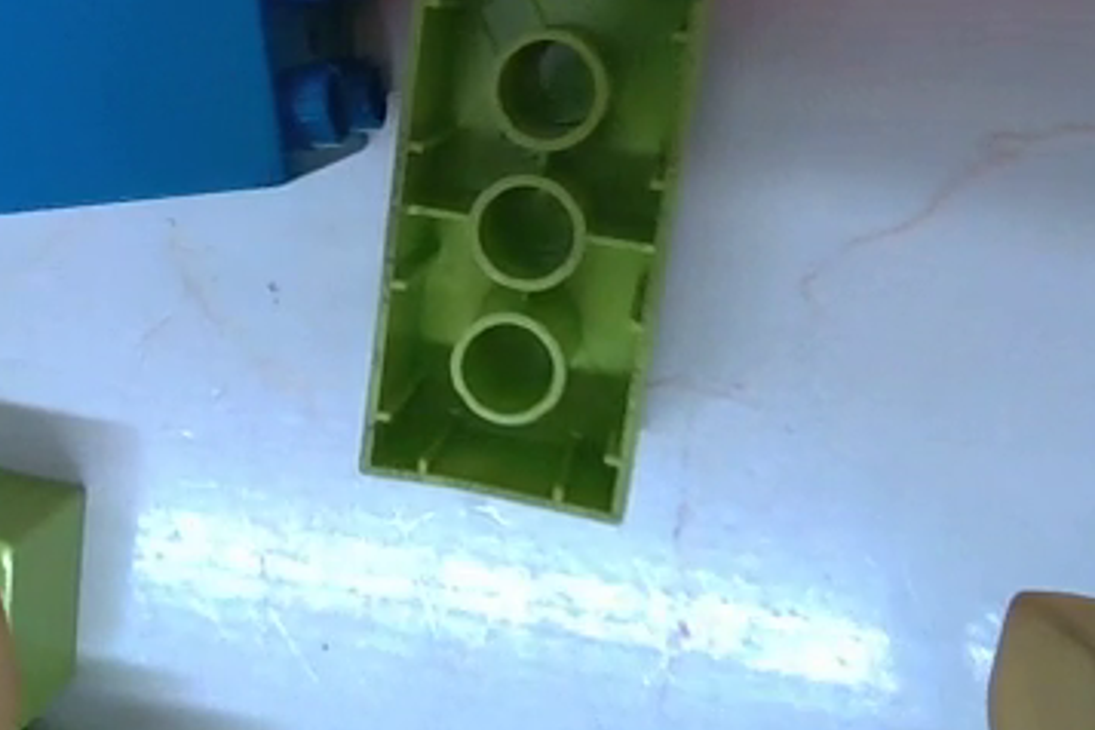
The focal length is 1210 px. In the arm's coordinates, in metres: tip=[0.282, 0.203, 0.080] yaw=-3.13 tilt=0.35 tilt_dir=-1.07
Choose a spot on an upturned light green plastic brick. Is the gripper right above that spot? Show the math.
Upturned light green plastic brick: pixel (529, 219)
Spot straight below the gripper: (576, 432)
Error right in the image ≈ -0.006 m
Error up in the image ≈ 0.026 m
Image right, in the arm's axes = (cos(yaw), sin(yaw)) = (cos(-3.13), sin(-3.13)) = (-1.000, -0.012)
Image up, in the arm's axes = (-sin(yaw), cos(yaw)) = (0.012, -1.000)
Move = error right · image right + error up · image up = -0.006 · (-1.000, -0.012) + 0.026 · (0.012, -1.000) = (0.006, -0.026) m
Goal = tip + move = (0.282, 0.203) + (0.006, -0.026) = (0.288, 0.177) m
Length of the move = √(0.006² + (-0.026)²) = 0.027 m
Lined up (within 0.02 m)? 0.027 ≥ 0.02, so no
